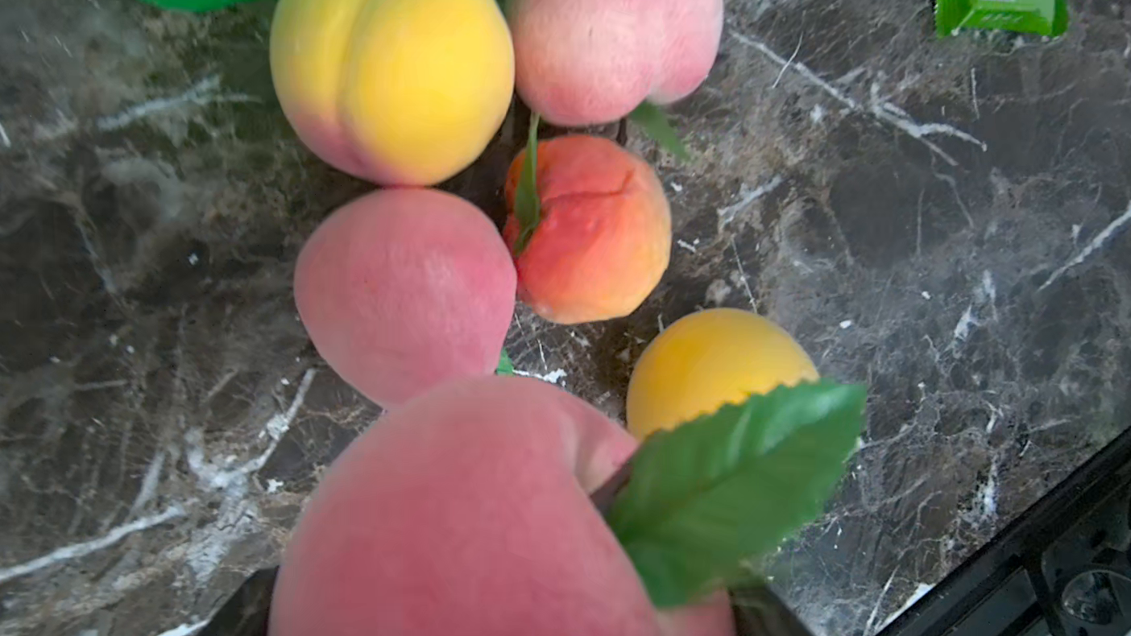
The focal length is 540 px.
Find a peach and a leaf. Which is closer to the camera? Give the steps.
Peach: at (406, 275), depth ~ 16.5 cm
Leaf: at (734, 480), depth ~ 7.7 cm
Comparison: 7.7 < 16.5
Closer to the camera: leaf
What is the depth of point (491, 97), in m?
0.183
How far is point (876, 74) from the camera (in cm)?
29.9
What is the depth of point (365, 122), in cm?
17.1
